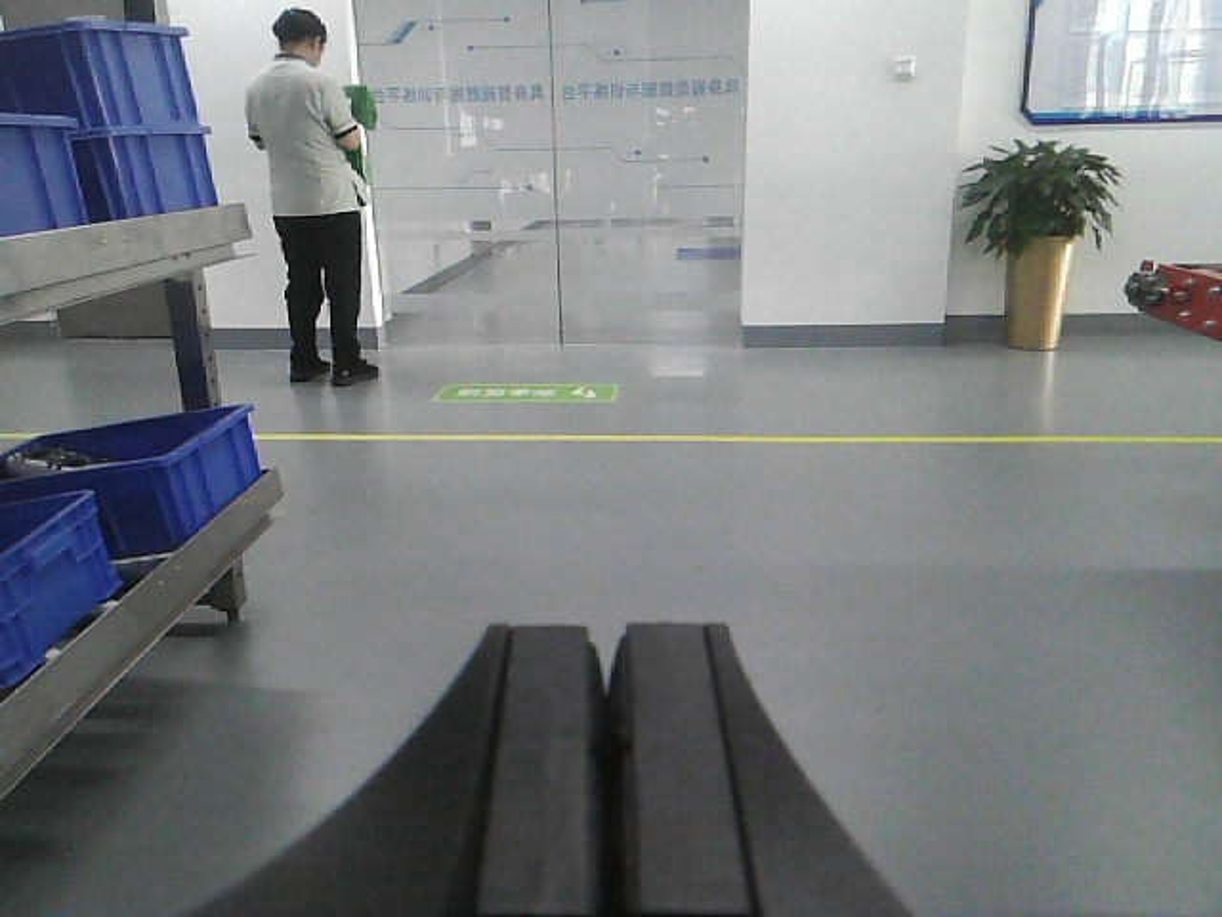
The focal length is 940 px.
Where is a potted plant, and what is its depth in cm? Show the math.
Pixel: (1041, 195)
Opposite edges: (1006, 309), (1054, 142)
Span in the image = √((1054 - 1006)² + (309 - 142)²) = 174 px
Physical span ≈ 74.1 cm
Distance from the camera = focal length · physical span / span in the image = 940 · 74.1 / 174 = 400.3 cm
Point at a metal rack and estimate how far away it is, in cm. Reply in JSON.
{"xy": [73, 266], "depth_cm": 125.7}
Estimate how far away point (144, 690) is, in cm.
180.6
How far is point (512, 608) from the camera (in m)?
2.075
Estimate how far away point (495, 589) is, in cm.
216.6
